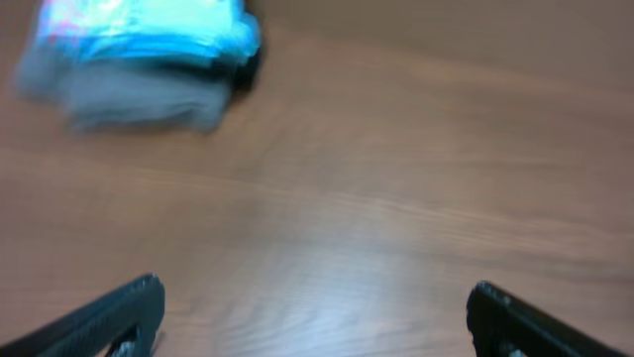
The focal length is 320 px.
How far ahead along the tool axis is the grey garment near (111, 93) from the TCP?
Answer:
35.7 cm
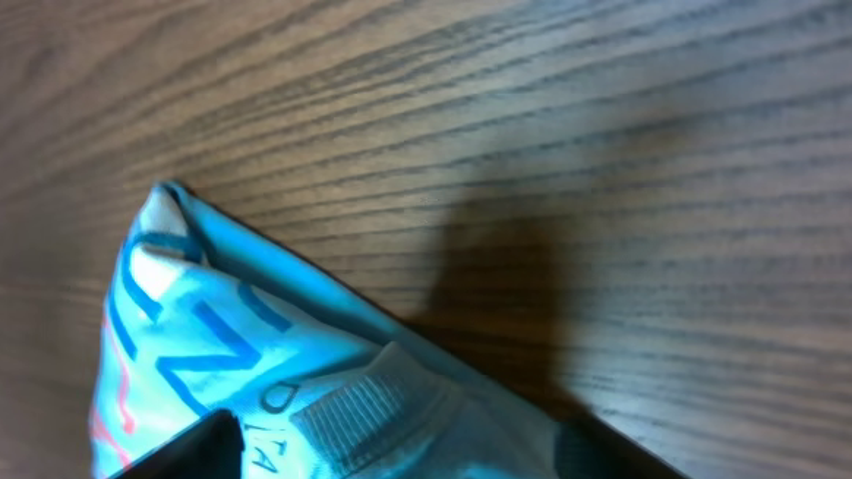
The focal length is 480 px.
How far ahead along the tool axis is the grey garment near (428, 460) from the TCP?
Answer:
2.6 cm
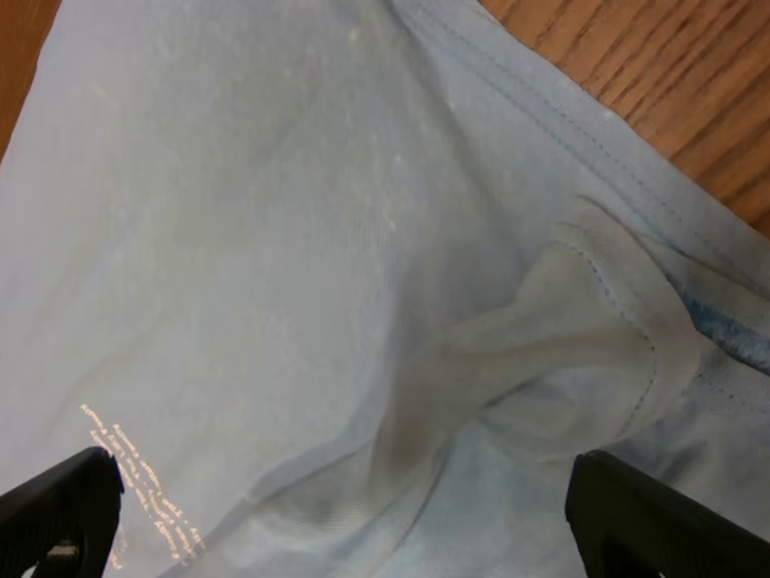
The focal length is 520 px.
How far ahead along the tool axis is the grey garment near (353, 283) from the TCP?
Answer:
10.3 cm
